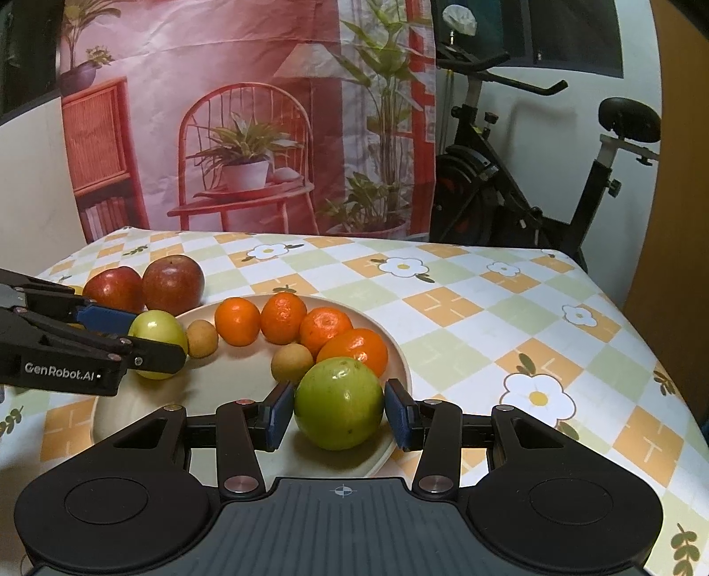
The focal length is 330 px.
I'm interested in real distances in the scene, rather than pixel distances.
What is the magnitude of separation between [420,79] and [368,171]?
0.422 metres

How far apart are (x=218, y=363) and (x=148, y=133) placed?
82.4 centimetres

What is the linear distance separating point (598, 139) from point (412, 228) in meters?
0.847

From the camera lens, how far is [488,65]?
69.6 centimetres

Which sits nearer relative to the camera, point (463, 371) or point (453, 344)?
point (463, 371)

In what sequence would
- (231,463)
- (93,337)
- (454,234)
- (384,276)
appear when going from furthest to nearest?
1. (454,234)
2. (384,276)
3. (93,337)
4. (231,463)

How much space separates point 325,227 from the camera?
1104 millimetres

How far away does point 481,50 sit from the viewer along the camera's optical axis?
1.160m

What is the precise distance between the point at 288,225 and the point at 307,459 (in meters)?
0.956

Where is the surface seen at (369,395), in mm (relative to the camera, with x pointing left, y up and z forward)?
(-12, -35, 131)

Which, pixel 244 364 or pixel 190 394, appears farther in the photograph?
pixel 244 364

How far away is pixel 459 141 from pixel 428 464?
1.354m

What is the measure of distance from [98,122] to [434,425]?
1.007 meters

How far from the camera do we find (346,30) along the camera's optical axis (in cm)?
77.5

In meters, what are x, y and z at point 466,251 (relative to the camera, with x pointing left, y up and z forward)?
(-0.168, 0.078, 0.413)

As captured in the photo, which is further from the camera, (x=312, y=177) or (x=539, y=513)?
(x=312, y=177)

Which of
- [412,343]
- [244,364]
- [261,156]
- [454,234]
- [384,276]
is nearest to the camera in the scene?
[244,364]

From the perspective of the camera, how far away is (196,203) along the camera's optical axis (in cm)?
86.8

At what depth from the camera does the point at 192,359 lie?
0.231 metres

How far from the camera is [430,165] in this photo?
1.151m

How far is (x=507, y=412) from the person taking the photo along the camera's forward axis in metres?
0.084

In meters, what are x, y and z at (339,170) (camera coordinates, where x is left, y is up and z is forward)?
(0.003, 0.459, 1.025)

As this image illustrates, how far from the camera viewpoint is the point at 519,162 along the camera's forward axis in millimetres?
1163
